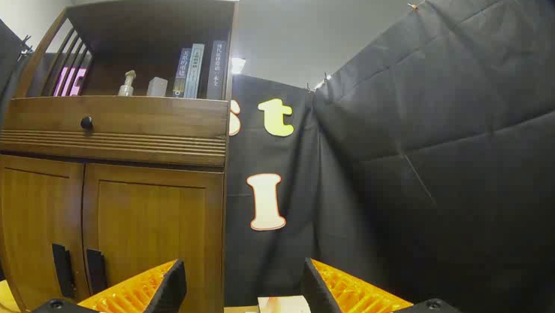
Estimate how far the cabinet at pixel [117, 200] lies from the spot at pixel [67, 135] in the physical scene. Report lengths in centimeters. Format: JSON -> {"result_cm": 18.4}
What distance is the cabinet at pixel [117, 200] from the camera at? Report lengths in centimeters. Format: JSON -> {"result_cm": 35.8}
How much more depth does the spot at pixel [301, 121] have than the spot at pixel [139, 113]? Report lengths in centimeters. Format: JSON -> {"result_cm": 100.8}
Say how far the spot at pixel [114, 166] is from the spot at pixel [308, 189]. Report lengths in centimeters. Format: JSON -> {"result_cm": 97.7}
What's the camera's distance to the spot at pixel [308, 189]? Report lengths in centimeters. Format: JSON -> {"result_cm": 121.6}
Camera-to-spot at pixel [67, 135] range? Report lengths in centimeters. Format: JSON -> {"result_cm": 33.6}
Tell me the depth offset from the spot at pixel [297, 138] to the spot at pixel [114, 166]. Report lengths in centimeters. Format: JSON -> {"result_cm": -95.6}
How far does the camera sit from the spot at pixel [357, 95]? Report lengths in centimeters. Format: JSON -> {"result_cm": 103.7}
